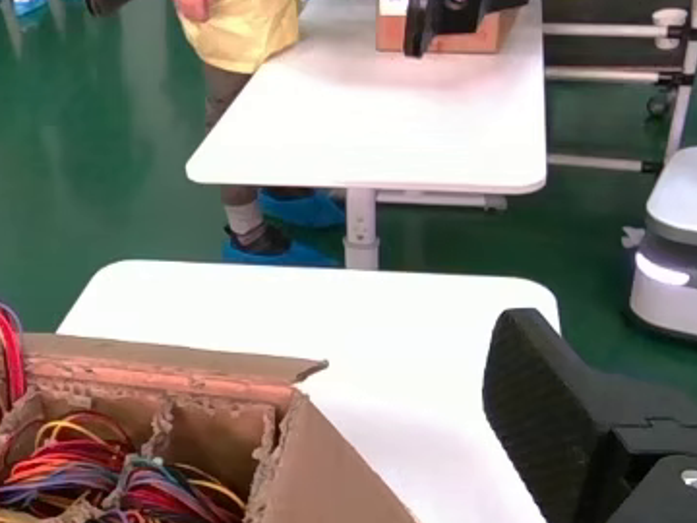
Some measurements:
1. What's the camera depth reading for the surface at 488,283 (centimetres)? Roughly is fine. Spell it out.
One hundred nine centimetres.
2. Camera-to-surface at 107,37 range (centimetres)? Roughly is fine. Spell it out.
Four hundred thirty-five centimetres.
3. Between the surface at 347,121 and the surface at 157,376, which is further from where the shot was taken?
The surface at 347,121.
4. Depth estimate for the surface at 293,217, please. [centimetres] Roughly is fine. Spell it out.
Two hundred thirty-one centimetres.
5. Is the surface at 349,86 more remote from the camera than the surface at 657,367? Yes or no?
No.
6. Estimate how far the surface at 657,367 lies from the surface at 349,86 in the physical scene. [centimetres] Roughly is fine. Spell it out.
Ninety-five centimetres.
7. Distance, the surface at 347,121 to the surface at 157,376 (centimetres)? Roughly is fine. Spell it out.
One hundred eleven centimetres.
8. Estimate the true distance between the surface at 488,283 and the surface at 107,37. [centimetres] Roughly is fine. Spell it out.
Three hundred seventy-seven centimetres.
